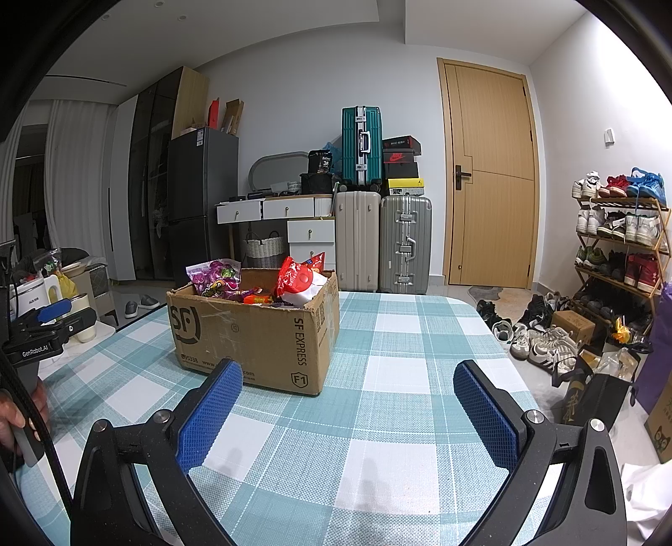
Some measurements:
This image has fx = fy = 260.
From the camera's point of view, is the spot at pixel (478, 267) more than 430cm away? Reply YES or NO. NO
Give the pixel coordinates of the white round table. not in the image
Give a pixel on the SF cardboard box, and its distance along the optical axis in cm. (252, 328), 24cm
